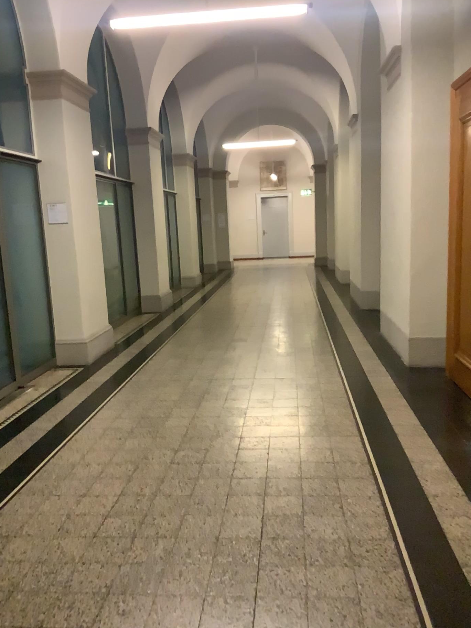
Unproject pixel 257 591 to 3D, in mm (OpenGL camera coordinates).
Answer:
(87, -1103, -2207)

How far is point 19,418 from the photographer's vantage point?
4287 millimetres

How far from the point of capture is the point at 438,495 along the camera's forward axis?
284 centimetres

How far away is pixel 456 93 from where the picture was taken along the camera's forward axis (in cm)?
434

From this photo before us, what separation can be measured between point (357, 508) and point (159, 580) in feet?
3.44

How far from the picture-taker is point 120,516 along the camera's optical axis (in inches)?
111

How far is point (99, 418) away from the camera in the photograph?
4.23 m

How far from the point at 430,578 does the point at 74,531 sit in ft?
5.36

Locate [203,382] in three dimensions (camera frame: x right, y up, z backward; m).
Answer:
(-0.29, -0.62, -4.98)

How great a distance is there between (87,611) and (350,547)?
113 cm

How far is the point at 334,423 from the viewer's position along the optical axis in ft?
12.8

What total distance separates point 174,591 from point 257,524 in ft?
1.89

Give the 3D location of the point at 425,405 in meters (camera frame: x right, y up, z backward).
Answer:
(1.42, -0.69, -4.15)

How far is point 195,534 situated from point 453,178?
134 inches

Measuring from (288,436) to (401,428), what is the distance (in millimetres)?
769

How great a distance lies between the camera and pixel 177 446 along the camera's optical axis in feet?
12.0

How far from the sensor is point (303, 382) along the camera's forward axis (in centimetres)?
485

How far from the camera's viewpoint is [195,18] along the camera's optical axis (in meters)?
4.35
